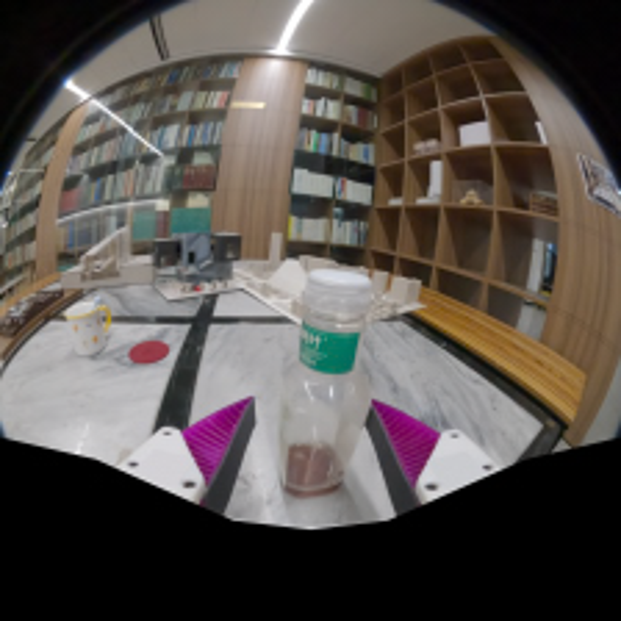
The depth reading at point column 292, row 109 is 1.89 m.
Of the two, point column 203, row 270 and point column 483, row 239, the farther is point column 483, row 239.
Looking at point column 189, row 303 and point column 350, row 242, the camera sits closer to point column 189, row 303.
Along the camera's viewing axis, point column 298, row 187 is 2.23 m out.
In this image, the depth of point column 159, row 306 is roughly 0.62 m.
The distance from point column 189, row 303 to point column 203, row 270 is 0.16 m.
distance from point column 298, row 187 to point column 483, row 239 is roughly 1.88 m
